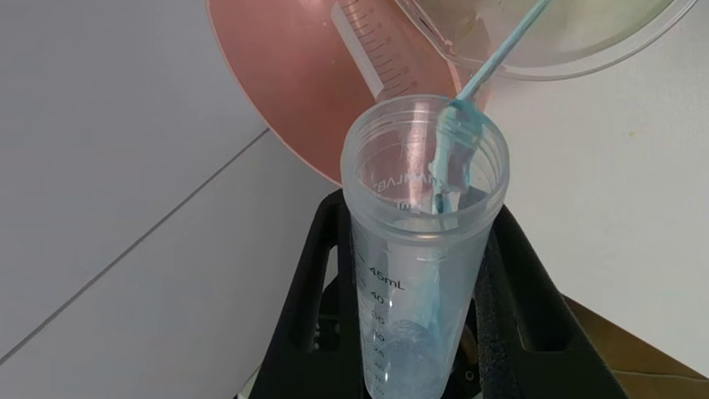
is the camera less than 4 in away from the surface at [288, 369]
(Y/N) Y
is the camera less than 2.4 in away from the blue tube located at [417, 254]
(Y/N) N
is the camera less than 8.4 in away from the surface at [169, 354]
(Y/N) N
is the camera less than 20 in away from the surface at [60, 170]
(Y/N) Y
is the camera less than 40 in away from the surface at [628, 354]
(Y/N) N
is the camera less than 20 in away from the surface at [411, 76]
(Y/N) Y
